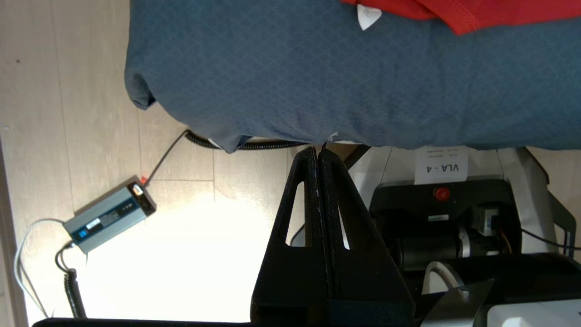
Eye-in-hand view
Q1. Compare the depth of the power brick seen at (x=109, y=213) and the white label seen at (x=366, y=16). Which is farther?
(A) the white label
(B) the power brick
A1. B

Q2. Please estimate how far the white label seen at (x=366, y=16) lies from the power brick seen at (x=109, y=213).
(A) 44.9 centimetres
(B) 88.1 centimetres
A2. B

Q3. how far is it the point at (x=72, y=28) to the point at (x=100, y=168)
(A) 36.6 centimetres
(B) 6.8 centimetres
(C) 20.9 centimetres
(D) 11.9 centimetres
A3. A

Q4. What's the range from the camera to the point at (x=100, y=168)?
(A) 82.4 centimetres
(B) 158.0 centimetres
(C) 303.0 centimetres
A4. A

